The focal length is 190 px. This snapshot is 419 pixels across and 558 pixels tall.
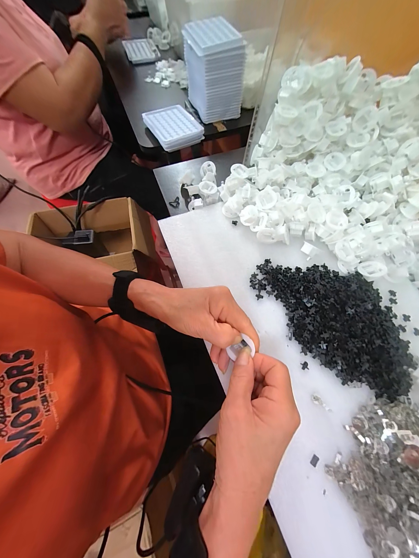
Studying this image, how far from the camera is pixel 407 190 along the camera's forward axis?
0.981 feet

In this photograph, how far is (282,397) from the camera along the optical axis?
0.549ft

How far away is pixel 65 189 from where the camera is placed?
674mm

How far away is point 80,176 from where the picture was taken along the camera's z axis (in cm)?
63.4

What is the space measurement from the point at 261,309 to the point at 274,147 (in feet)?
0.937

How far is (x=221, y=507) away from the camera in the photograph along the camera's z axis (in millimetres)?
146

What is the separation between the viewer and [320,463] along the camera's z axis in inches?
7.99

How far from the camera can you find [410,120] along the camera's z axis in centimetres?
30.0

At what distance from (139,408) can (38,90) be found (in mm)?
695

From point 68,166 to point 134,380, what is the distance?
683 mm

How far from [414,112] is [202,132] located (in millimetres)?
360

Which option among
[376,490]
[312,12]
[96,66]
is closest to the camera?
[376,490]

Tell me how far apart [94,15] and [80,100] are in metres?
0.167

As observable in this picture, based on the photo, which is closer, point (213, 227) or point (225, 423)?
point (225, 423)

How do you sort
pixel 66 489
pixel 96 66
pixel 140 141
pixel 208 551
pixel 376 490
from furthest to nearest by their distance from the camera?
pixel 96 66, pixel 140 141, pixel 376 490, pixel 66 489, pixel 208 551

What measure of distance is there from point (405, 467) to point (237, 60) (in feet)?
2.166

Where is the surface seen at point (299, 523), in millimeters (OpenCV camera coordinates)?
(87, 236, 186)

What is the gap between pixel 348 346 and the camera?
23.7cm

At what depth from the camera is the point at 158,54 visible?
619 millimetres

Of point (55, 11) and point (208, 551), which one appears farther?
point (55, 11)

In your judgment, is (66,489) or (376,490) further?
(376,490)

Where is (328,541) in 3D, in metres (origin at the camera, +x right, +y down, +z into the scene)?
(0.112, 0.245, 0.180)

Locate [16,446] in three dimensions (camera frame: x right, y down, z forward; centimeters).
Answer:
(-14.7, 12.8, 14.7)
